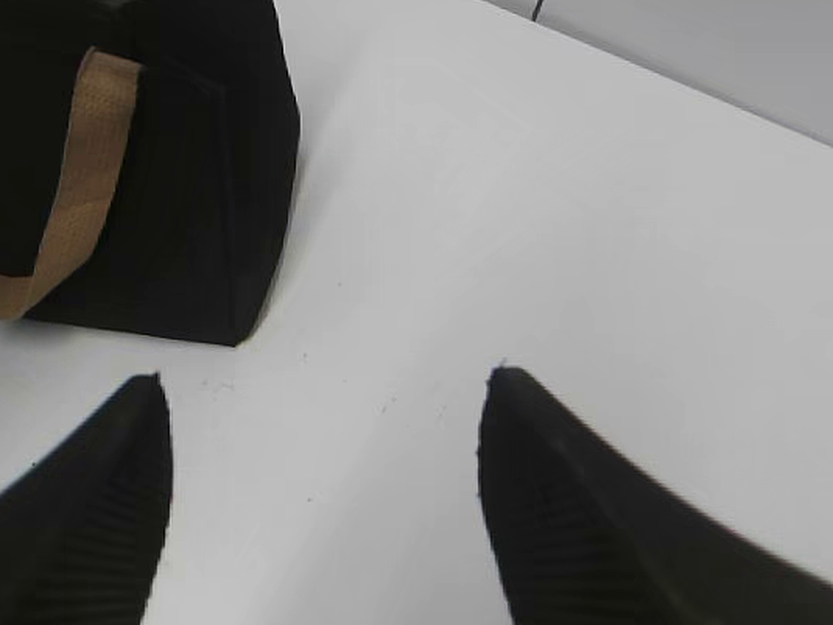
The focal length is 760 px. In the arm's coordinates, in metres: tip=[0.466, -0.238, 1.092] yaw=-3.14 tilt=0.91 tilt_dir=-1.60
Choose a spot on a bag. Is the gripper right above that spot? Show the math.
Bag: at (196, 134)
Where the gripper would land: (299, 604)
Gap right in the image ≈ -0.050 m
Gap up in the image ≈ 0.184 m
Image right, in the arm's axes = (cos(yaw), sin(yaw)) = (cos(-3.14), sin(-3.14)) = (-1.000, -0.002)
Image up, in the arm's axes = (-sin(yaw), cos(yaw)) = (0.002, -1.000)
Move = gap right · image right + gap up · image up = -0.050 · (-1.000, -0.002) + 0.184 · (0.002, -1.000) = (0.050, -0.184) m
Target = tip + move = (0.466, -0.238) + (0.050, -0.184) = (0.516, -0.422) m
Distance to move = √(0.050² + (-0.184)²) = 0.191 m
Lined up (within 0.02 m)? 0.191 ≥ 0.02, so no
